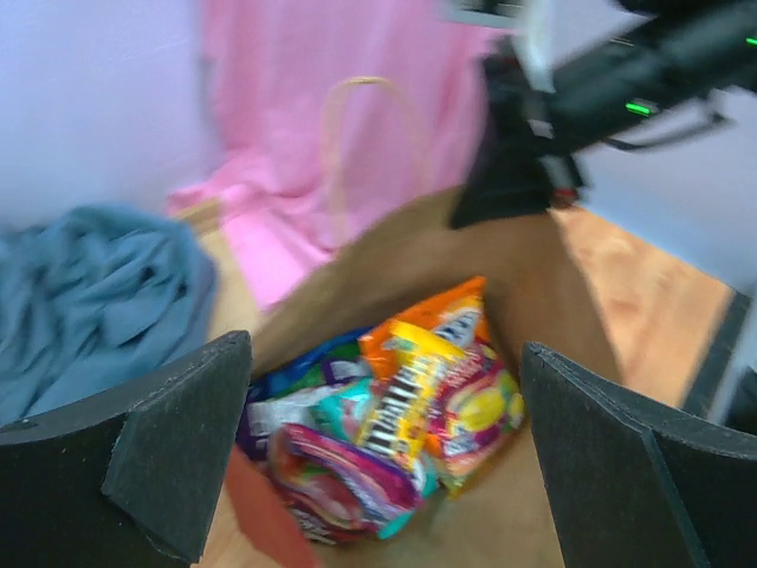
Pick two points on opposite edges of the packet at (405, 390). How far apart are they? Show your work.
Physical span: about 11.1 cm
Edge pixels: (378, 455), (429, 333)
Apparent span = sqrt((429 - 378)^2 + (455 - 333)^2) = 132 px
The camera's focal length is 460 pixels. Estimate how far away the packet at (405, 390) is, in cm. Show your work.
Depth = focal length * physical span / apparent span = 460 * 11.1 / 132 = 38.7 cm
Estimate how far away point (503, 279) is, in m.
0.421
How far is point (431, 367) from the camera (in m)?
0.404
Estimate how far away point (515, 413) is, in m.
0.440
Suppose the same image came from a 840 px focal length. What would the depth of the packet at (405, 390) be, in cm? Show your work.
Depth = focal length * physical span / apparent span = 840 * 11.1 / 132 = 70.6 cm
